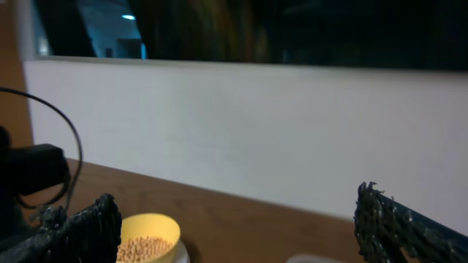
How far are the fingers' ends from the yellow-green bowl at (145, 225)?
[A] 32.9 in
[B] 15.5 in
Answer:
B
